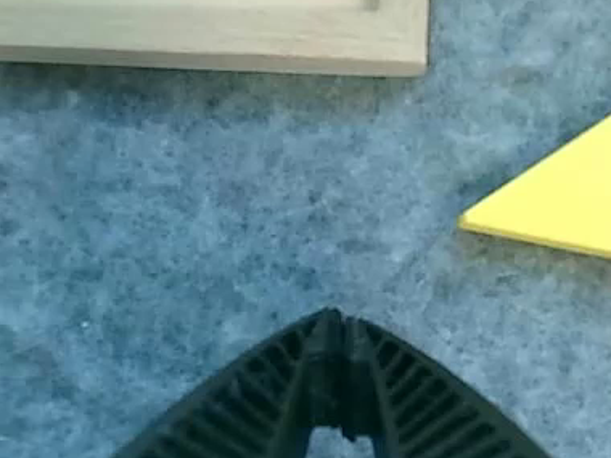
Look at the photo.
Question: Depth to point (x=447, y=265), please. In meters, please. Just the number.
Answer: 0.139

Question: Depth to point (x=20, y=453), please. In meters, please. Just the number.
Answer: 0.144

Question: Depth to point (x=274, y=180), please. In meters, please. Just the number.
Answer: 0.145

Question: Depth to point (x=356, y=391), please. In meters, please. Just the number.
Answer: 0.112

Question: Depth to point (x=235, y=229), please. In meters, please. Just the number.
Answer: 0.144

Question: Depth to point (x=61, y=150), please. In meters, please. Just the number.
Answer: 0.150

